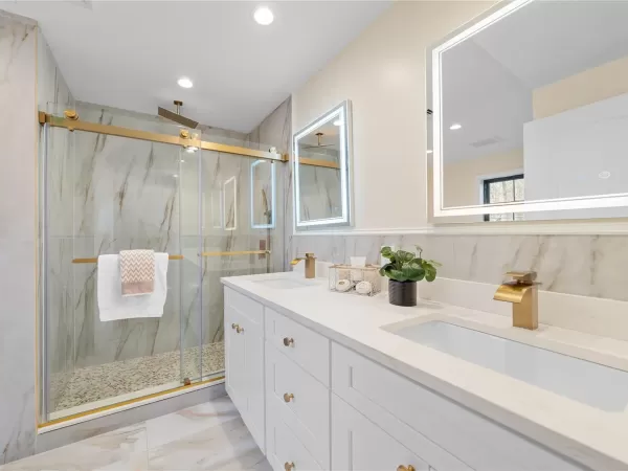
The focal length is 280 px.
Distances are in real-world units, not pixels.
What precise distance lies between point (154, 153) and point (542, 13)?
2247 millimetres

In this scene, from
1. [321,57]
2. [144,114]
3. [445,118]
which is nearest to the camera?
[445,118]

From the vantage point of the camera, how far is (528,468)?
46 centimetres

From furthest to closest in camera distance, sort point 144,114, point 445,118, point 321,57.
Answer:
point 144,114, point 321,57, point 445,118

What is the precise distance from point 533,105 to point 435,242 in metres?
0.57

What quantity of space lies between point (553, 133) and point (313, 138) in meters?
1.38

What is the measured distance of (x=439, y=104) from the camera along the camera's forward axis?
1264mm

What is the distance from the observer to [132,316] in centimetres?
181

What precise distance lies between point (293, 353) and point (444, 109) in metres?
1.18

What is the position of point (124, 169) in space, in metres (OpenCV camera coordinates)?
(-1.51, -0.52, 2.11)

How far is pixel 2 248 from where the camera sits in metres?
1.32

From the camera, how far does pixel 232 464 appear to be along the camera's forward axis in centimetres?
141

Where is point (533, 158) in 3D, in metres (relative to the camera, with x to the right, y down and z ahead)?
(0.71, -0.25, 1.00)

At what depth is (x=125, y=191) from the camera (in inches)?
84.9

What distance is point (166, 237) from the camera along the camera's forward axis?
2.06 meters

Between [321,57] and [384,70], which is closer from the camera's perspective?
[384,70]

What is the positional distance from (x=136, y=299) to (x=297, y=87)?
1.94 meters

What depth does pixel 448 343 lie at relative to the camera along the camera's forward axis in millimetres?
1017

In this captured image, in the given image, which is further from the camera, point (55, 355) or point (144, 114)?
point (144, 114)

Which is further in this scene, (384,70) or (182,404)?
(182,404)

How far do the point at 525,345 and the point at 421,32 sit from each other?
1.33 m

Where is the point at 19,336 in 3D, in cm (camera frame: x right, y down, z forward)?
(-155, 53, 135)

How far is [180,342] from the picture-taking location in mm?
2113
